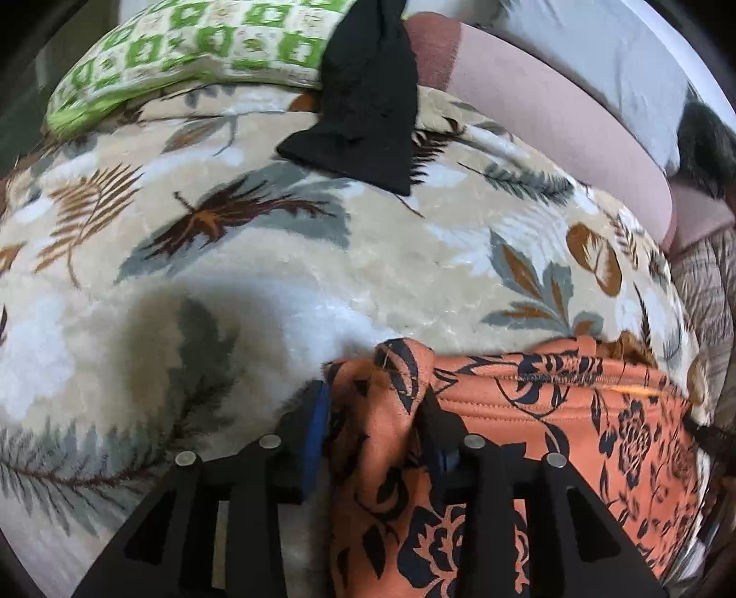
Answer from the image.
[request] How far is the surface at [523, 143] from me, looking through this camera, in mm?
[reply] 316mm, roughly.
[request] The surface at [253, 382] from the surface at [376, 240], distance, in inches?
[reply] About 4.7in, straight-line.
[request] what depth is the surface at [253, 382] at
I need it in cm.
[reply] 9.6cm, roughly.
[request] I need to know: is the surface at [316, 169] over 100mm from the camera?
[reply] yes
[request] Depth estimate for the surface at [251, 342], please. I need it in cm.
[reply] 10.0cm from the camera.
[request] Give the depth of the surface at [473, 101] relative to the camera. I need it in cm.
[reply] The camera is 30.3cm from the surface at [473, 101].
